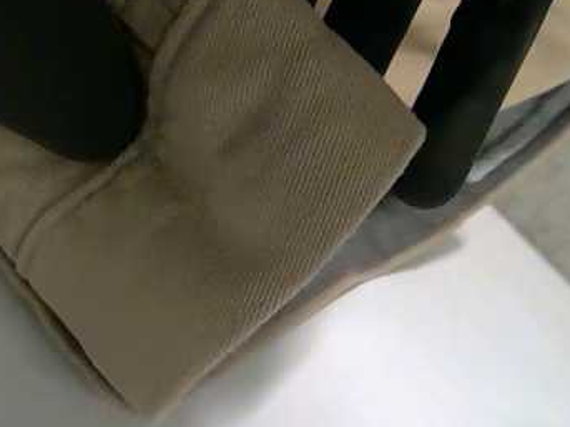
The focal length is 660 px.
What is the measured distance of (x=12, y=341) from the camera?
121mm

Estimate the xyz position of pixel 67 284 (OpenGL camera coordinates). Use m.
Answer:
(-0.040, -0.013, -0.118)

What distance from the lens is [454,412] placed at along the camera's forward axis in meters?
0.23

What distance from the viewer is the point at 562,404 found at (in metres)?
0.31

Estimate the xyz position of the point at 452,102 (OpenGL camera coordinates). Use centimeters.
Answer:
(3.1, 2.1, -12.6)

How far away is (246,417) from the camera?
0.15 metres

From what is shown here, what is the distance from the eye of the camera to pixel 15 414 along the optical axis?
0.366 feet

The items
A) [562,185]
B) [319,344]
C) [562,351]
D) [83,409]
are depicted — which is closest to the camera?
[83,409]

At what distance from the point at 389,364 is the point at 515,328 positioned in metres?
0.15

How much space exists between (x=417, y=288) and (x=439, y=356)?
4.2 cm

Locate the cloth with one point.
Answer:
[248, 195]

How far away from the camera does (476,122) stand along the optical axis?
12.7cm

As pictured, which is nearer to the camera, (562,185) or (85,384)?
(85,384)

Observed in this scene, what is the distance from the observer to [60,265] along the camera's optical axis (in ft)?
0.39

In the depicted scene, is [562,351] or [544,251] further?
[544,251]

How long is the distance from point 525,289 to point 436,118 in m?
0.33

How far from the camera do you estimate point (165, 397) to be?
4.51 inches
